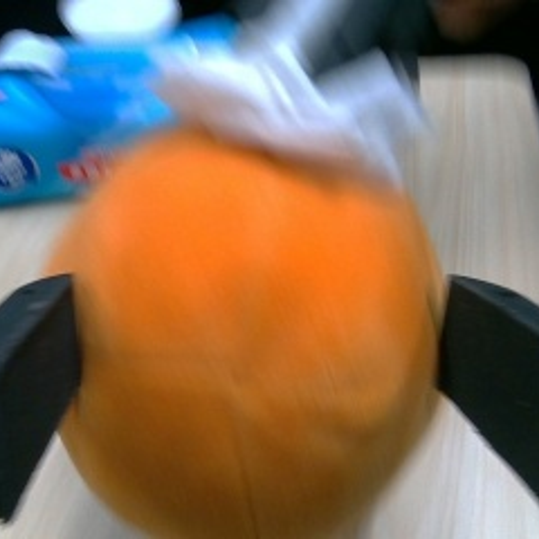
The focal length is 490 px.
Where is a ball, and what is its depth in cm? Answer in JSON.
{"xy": [245, 337], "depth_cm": 7.8}
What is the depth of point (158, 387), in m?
0.081
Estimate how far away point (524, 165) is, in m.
0.282
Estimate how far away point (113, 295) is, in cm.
8.5
